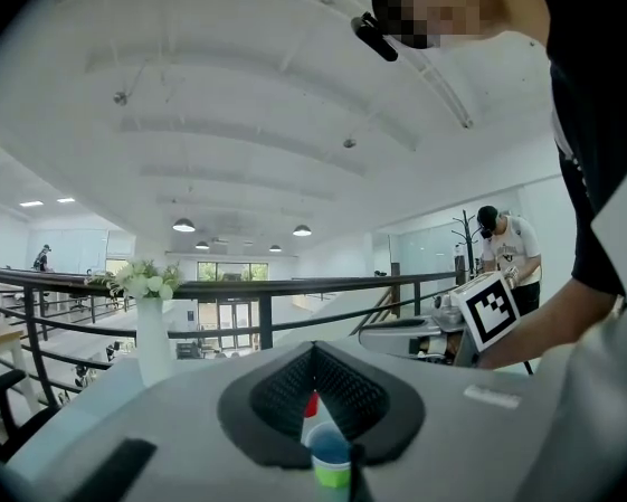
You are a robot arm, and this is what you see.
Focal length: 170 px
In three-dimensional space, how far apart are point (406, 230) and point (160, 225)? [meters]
8.38
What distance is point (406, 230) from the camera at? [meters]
5.10
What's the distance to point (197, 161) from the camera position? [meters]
3.38
